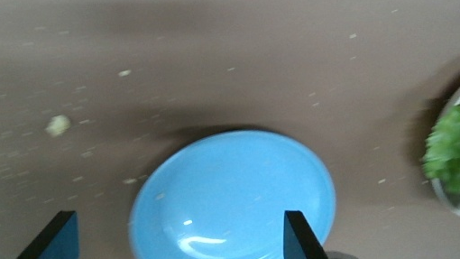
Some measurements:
To aim the arm at the blue plate at (206, 226), jog it 0.5 in to the right and 3.9 in down.
Relative to the end effector, the lettuce at (458, 140) falls on the right.
